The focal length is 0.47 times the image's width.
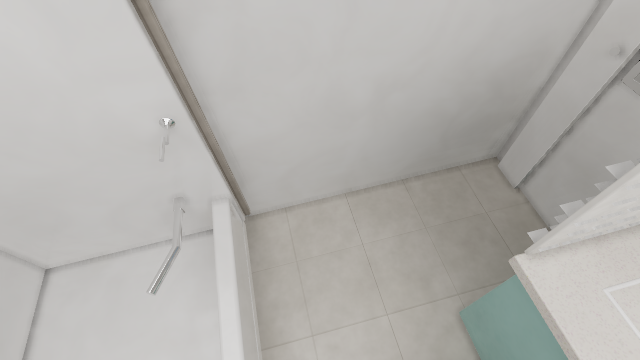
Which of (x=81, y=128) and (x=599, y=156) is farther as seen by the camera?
(x=599, y=156)

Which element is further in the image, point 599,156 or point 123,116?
point 599,156

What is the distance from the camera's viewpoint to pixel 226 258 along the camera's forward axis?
1.55 meters

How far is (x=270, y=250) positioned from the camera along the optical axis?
6.863 feet

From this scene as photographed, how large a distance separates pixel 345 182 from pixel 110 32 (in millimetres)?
1569

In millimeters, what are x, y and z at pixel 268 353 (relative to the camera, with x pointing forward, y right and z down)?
(1749, -289, 972)

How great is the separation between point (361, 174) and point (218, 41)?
128.9 centimetres

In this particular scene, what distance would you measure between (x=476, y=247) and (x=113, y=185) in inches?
82.96

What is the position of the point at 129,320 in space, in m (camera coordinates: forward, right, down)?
(1.713, -1.045, 0.771)

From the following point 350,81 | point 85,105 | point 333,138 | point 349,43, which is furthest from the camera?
point 333,138

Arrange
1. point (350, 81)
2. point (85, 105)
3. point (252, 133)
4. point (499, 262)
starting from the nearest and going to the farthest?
point (85, 105)
point (350, 81)
point (252, 133)
point (499, 262)

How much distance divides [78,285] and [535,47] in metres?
2.85

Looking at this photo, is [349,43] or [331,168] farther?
[331,168]

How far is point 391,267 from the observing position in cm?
198.7

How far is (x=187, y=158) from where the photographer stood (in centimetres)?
143.8

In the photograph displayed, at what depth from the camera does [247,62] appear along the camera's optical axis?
127.9cm

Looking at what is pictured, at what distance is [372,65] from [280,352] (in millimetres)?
1596

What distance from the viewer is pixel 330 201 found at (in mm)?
2282

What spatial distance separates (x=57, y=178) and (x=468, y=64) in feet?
6.51

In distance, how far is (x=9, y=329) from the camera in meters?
1.59

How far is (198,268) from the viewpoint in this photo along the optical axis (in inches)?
73.23

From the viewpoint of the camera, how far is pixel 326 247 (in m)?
2.08

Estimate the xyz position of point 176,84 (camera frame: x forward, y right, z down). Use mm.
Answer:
(1170, -538, -358)
